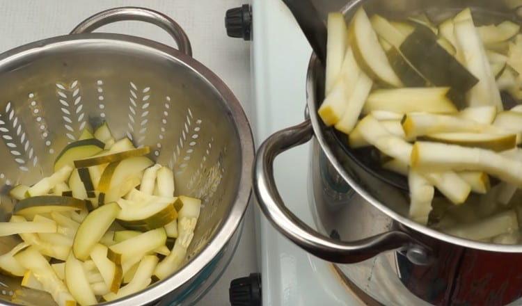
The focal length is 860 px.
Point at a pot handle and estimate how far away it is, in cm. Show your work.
Position in the image: (303, 229)
Edge pixels: (255, 163), (426, 263)
Size in the image = √((426 - 255)² + (263 - 163)²) = 198 px
Real size ≈ 12.0 cm
Distance from the camera = focal length × real size / size in the image = 860 × 12.0 / 198 = 52.1 cm
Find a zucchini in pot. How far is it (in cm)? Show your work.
Position in the image: (335, 48)
Edge pixels: (327, 94), (339, 12)
Size in the image = √((339 - 327)² + (94 - 12)²) = 83 px
Real size ≈ 5.4 cm
Distance from the camera = focal length × real size / size in the image = 860 × 5.4 / 83 = 56.0 cm
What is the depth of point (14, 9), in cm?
90.7
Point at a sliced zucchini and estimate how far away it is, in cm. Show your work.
Position in the image: (477, 63)
Edge pixels: (461, 13), (498, 110)
Size in the image = √((498 - 461)² + (110 - 13)²) = 104 px
Real size ≈ 7.0 cm
Distance from the camera = focal length × real size / size in the image = 860 × 7.0 / 104 = 57.9 cm
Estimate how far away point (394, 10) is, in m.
0.64
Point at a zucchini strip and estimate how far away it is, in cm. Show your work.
Position in the image: (137, 245)
Edge pixels: (108, 257), (165, 234)
Size in the image = √((165 - 108)² + (257 - 234)²) = 61 px
Real size ≈ 5.0 cm
Distance from the camera = focal length × real size / size in the image = 860 × 5.0 / 61 = 70.5 cm
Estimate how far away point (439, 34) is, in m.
0.61
